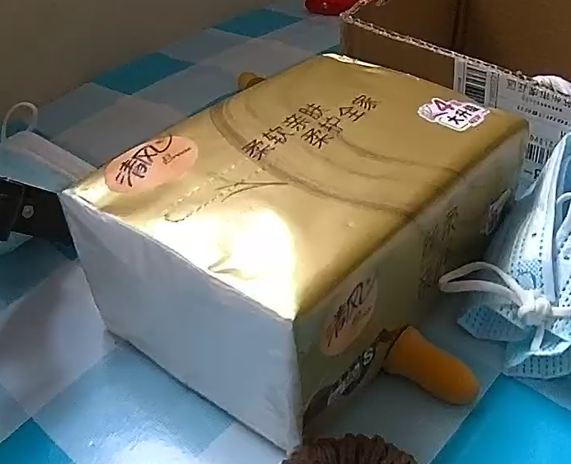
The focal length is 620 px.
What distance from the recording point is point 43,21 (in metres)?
0.352

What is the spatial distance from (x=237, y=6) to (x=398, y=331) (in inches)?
14.59

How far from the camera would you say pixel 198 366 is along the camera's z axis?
0.573 ft

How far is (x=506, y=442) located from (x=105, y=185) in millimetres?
142

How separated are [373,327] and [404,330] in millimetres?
22

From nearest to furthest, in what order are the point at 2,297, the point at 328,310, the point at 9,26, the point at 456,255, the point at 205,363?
the point at 328,310 → the point at 205,363 → the point at 456,255 → the point at 2,297 → the point at 9,26

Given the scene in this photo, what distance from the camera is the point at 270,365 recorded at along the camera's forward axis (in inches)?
5.76

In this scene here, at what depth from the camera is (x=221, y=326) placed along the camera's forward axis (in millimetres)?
153

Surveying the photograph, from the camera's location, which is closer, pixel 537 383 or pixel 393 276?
pixel 393 276

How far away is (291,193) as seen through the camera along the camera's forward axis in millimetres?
166

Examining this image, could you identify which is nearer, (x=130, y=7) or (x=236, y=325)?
(x=236, y=325)

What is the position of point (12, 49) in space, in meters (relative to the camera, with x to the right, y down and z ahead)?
(-0.168, -0.119, 0.343)

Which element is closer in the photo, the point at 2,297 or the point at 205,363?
the point at 205,363

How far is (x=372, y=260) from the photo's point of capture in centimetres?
15.0

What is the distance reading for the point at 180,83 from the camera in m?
0.375

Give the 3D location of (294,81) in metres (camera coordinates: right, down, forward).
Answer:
(0.003, -0.056, 0.225)

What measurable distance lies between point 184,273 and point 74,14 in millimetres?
288

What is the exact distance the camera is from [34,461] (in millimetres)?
169

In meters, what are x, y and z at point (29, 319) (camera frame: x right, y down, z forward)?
(-0.098, 0.030, 0.219)

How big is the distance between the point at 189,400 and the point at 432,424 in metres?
0.076

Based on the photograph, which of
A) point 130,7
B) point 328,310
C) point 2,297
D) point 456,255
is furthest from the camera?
point 130,7

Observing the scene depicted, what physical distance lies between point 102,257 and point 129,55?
0.275m

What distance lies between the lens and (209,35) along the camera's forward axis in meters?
0.443
